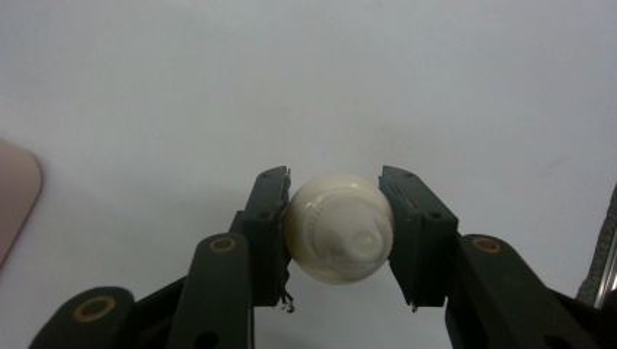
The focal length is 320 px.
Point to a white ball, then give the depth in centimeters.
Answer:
(338, 227), 7.9 centimeters

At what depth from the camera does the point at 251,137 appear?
173 mm

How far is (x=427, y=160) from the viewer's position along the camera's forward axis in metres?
0.173

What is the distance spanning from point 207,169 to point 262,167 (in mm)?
30

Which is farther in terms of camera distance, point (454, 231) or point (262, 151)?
point (262, 151)

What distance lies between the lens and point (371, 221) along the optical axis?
3.13 inches

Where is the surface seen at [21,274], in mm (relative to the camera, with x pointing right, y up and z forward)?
(-149, -52, 163)

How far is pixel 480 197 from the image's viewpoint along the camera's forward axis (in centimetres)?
17.1

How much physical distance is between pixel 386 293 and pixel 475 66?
0.446 ft

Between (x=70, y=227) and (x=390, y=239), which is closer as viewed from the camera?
(x=390, y=239)

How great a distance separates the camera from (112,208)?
0.549 ft

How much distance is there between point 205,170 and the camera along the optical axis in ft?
0.559

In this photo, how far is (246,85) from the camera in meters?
0.176

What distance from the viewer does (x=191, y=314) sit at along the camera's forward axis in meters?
0.051

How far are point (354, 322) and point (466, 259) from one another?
11.4 cm

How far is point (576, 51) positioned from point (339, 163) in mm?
153

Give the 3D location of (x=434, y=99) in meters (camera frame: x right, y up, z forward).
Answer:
(0.071, 0.042, 0.177)
